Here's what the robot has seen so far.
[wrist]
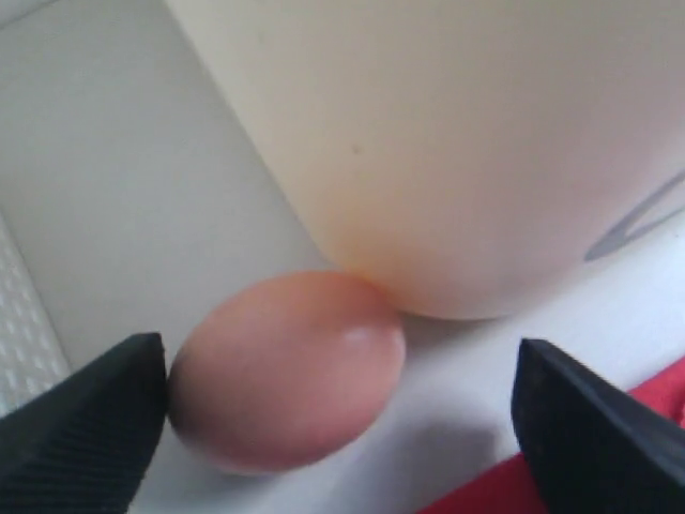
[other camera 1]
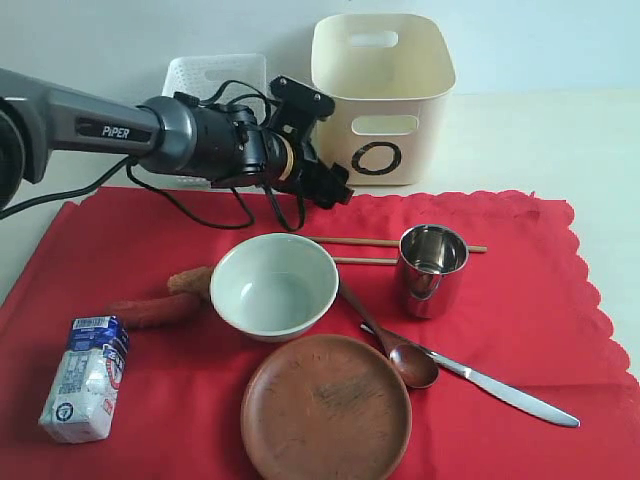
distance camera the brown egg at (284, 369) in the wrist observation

10.4 cm

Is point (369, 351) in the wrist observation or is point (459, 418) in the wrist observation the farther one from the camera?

point (459, 418) in the wrist observation

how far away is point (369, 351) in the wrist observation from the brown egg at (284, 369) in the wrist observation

1.9 cm

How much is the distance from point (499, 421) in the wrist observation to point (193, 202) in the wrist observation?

11.6 cm

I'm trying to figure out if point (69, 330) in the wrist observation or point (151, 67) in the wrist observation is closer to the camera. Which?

point (69, 330) in the wrist observation

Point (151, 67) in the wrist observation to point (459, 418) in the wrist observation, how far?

17.2 cm

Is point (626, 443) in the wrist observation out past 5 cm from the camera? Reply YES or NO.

YES

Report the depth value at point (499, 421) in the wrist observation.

13.5 cm

